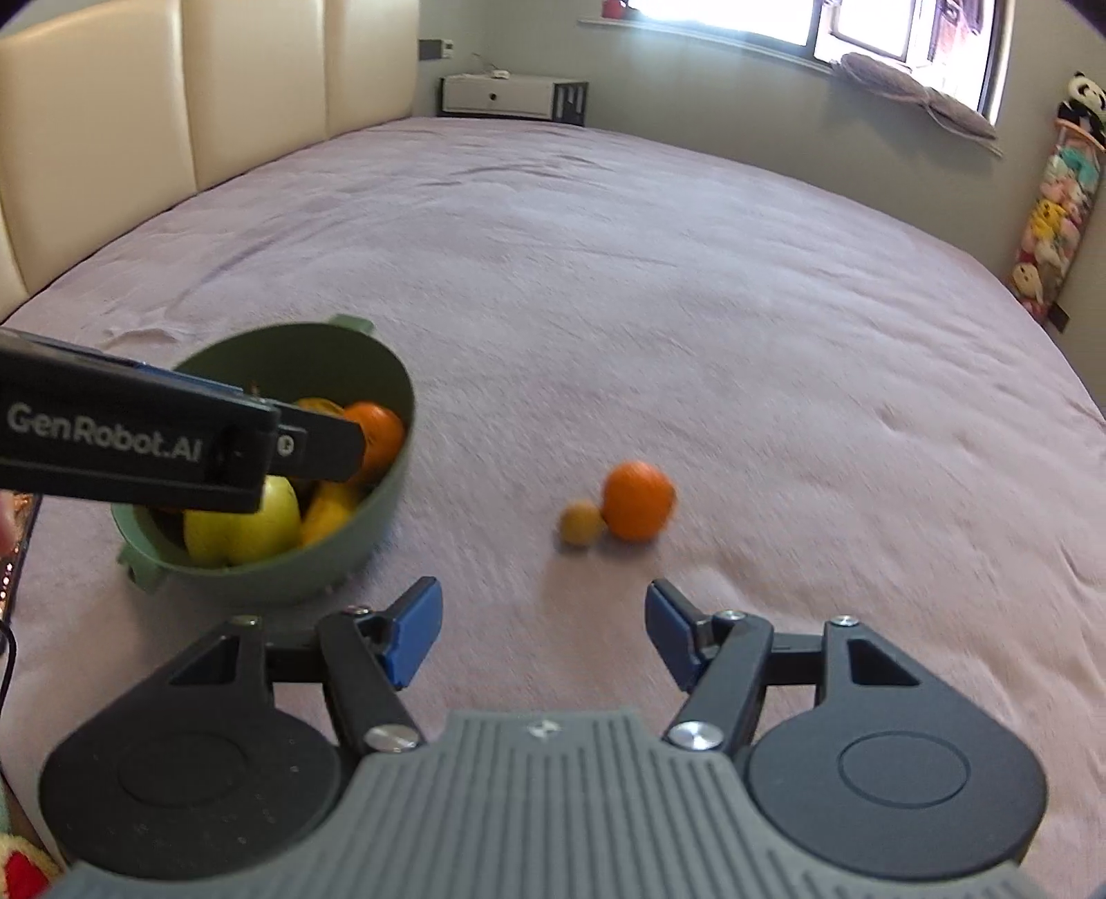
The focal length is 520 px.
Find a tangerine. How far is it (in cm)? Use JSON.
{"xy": [639, 494], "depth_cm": 28.9}
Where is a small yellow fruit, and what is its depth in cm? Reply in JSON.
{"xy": [581, 519], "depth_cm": 29.5}
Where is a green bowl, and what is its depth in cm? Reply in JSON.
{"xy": [343, 366], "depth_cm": 32.5}
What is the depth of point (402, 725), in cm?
6.0
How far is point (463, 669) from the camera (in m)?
0.25
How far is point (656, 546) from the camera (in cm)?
30.6
